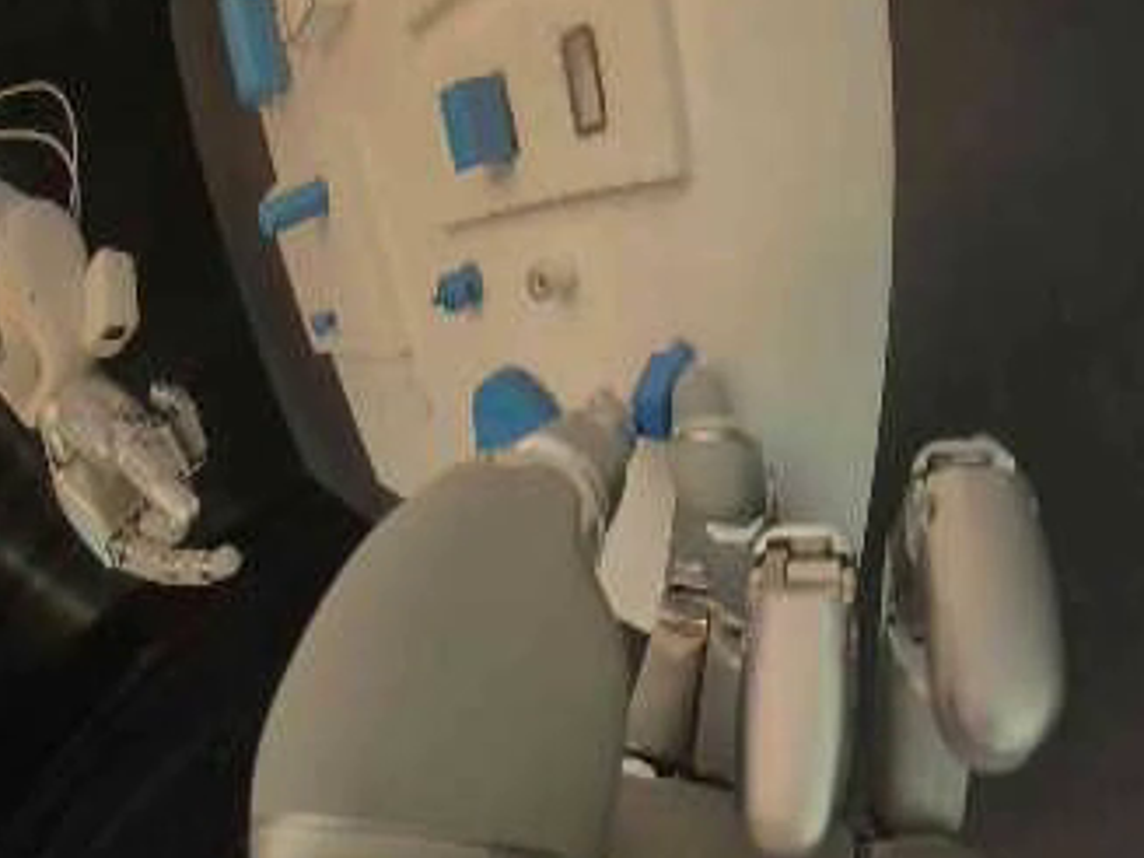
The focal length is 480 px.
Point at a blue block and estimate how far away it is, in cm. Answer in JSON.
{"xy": [474, 110], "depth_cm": 12.7}
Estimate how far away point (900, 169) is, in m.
0.088
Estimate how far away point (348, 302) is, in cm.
27.9
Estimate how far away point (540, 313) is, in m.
0.186
